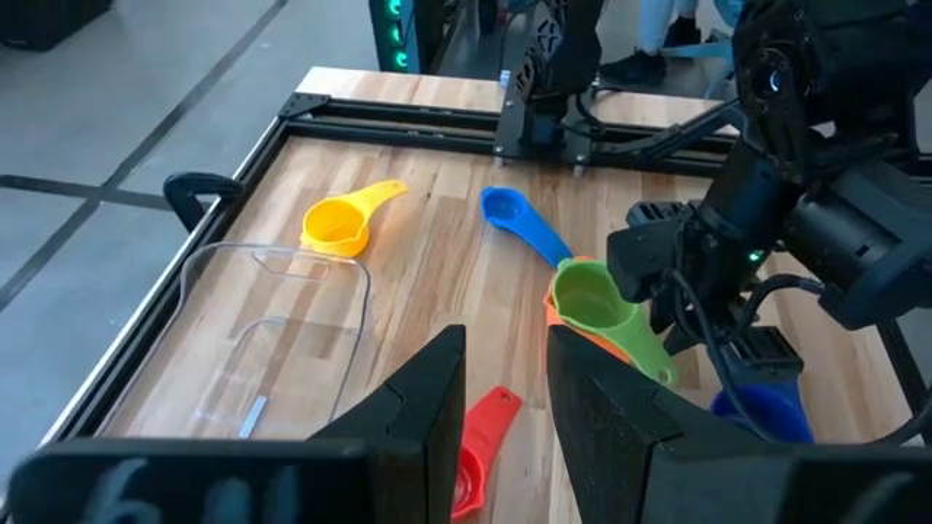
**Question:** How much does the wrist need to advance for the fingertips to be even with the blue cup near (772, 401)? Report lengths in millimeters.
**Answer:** ~232 mm

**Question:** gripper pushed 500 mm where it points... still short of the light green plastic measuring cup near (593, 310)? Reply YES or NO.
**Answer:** NO

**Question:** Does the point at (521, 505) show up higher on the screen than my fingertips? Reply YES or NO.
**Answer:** NO

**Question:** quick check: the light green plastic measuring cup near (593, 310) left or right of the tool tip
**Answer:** Right

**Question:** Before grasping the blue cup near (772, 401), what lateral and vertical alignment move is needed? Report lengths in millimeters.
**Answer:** 242 mm right, 183 mm down

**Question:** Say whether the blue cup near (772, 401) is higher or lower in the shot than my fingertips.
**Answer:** Lower

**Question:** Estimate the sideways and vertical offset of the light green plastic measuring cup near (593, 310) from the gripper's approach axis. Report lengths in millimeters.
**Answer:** 110 mm right, 144 mm down

